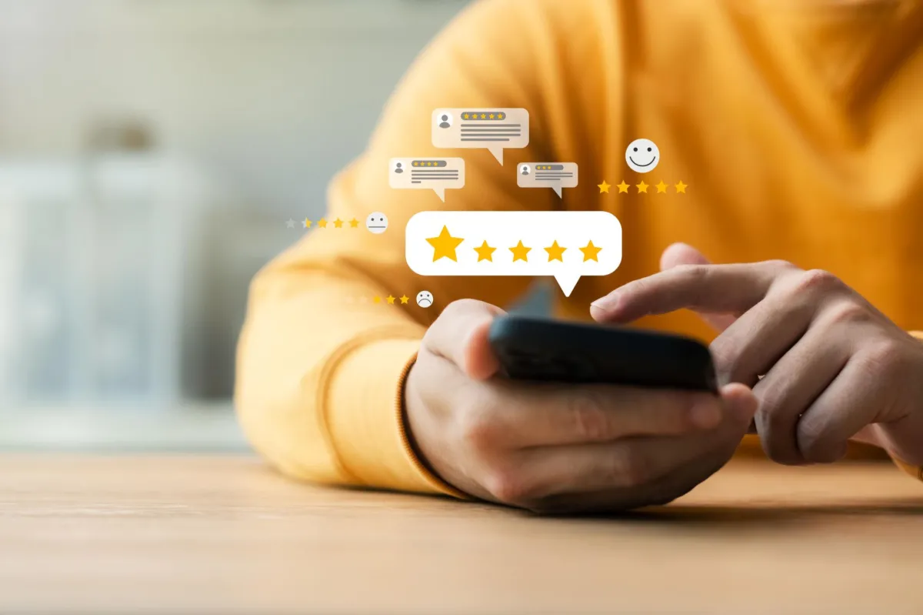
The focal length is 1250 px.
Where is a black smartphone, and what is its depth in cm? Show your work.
Location: (600, 354)
Opposite edges: (491, 342), (712, 369)
Size in the image = sqrt((712 - 491)^2 + (369 - 342)^2) = 223 px
Real size ≈ 10.5 cm
Distance = focal length * real size / size in the image = 1250 * 10.5 / 223 = 58.9 cm
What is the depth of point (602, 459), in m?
0.633
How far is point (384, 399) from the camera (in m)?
0.758
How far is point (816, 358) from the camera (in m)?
0.693
